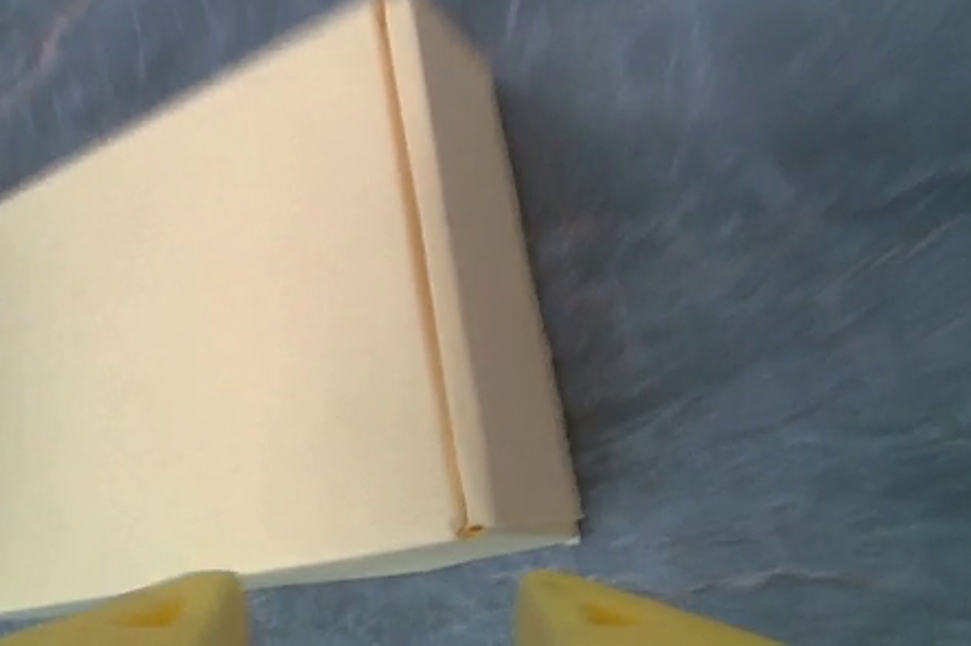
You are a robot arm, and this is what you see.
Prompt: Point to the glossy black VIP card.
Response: glossy black VIP card not found

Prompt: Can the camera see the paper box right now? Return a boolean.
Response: true

